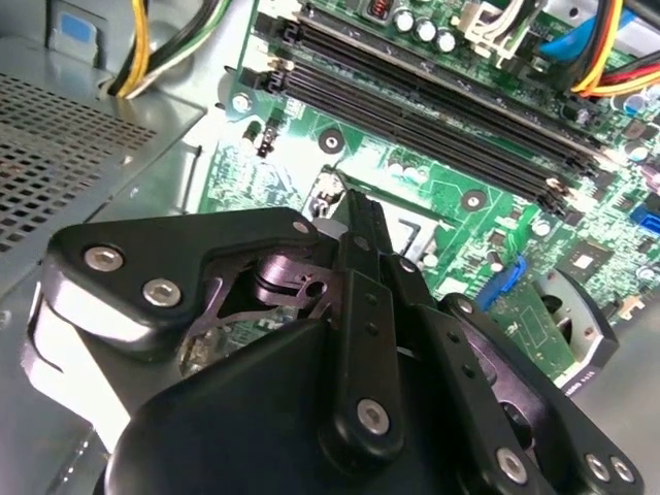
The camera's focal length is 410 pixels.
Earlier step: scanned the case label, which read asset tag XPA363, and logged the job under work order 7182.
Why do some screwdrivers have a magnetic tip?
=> A magnetic tip holds steel screws in place so they are easier to position and less likely to be dropped.
the point at 351,213 further than 0.21 m from cam
Reply YES or NO.
=> NO
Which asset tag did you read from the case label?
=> The asset tag on the case label was XPA363.
So how far away from us is the green motherboard at pixel 454,187 in this picture (meters)?
=> around 0.196 m
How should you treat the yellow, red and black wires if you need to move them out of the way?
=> Push them aside gently without tugging, so that no connector is pulled loose or strained.
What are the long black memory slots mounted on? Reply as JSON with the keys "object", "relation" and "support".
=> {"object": "long black memory slots", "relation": "on", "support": "green circuit board"}
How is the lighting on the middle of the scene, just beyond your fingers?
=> Very bright, partly washed out
